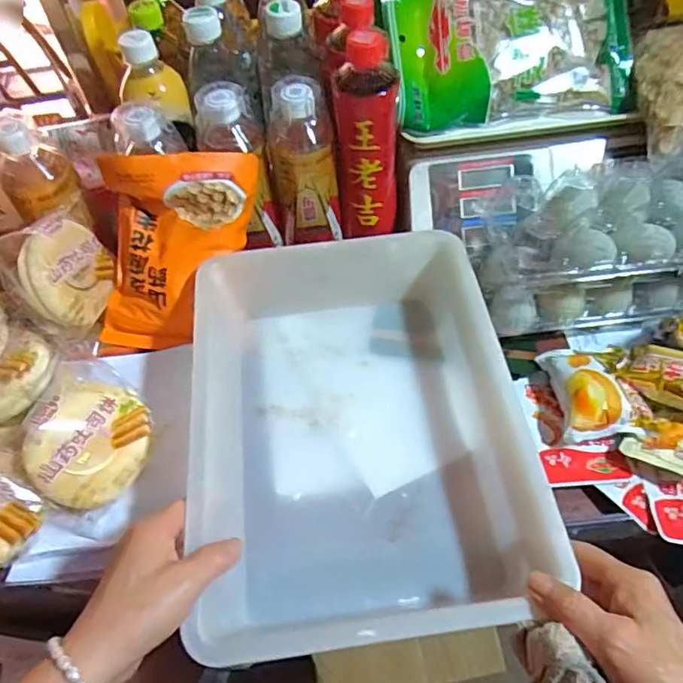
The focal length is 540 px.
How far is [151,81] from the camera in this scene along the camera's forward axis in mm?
528

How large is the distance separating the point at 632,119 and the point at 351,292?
352 mm

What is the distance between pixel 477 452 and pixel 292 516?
162 millimetres

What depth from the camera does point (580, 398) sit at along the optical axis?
45.7 centimetres

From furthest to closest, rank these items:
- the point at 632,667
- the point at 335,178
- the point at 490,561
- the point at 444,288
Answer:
the point at 335,178 > the point at 444,288 > the point at 490,561 > the point at 632,667

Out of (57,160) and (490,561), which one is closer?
(490,561)

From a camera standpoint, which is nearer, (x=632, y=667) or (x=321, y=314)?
(x=632, y=667)

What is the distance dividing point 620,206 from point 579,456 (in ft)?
0.747

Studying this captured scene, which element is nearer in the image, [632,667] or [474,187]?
[632,667]

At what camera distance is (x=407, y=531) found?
0.419 meters

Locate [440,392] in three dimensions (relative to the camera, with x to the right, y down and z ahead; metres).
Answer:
(0.094, 0.048, 0.507)

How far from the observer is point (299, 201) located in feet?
1.831

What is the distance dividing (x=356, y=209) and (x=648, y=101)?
315 mm

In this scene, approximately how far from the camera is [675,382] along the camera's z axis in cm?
44.8

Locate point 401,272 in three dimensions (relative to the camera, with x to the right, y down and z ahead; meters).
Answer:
(0.060, -0.069, 0.535)

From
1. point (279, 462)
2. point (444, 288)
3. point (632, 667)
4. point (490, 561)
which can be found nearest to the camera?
point (632, 667)

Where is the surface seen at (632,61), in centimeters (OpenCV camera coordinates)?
(31.1, -29.9, 57.1)

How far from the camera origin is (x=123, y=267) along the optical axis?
0.529m

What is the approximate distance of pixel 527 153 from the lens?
0.585m

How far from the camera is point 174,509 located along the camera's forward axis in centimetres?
36.4

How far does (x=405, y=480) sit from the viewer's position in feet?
1.445

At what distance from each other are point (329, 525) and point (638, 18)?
668mm

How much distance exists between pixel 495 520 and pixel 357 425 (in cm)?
13.7
